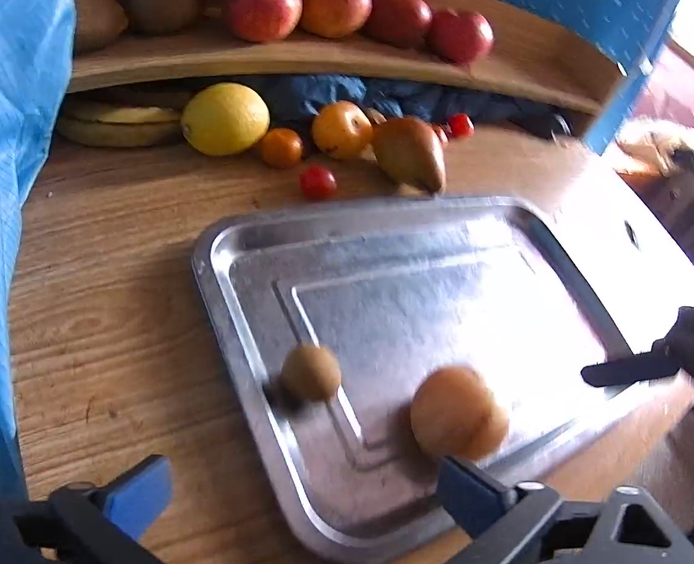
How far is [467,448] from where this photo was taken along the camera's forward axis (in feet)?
0.644

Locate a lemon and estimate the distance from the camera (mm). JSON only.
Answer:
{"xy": [226, 118], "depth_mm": 292}

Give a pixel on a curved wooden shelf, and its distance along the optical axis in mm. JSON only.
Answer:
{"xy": [301, 59], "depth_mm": 329}

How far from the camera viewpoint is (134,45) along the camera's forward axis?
287 millimetres

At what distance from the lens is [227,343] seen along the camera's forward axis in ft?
0.692

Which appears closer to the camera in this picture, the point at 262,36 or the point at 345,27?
the point at 262,36

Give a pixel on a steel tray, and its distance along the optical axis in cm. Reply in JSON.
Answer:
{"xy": [240, 270], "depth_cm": 26.2}

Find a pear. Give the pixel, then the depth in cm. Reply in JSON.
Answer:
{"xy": [408, 152], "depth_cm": 33.0}

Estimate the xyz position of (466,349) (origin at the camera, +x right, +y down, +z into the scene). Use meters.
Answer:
(0.075, 0.040, 0.275)

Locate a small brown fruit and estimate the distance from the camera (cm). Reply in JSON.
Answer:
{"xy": [311, 372], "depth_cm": 20.7}

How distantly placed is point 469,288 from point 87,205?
26.7 cm

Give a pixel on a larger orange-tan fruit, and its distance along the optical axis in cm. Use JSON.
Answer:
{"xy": [457, 412], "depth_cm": 20.0}

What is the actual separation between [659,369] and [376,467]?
0.151 m

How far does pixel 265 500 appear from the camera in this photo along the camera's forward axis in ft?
0.603

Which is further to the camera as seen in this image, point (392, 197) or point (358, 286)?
point (392, 197)

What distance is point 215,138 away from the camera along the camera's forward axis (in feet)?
0.969

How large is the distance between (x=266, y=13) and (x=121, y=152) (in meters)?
0.151

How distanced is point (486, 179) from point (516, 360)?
202 mm

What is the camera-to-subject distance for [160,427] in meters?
0.191

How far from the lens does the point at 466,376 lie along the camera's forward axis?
0.691 ft

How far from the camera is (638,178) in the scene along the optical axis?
1752mm

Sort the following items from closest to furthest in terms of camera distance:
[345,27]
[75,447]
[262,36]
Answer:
[75,447] → [262,36] → [345,27]

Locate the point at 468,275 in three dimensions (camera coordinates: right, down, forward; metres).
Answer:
(0.087, -0.006, 0.317)
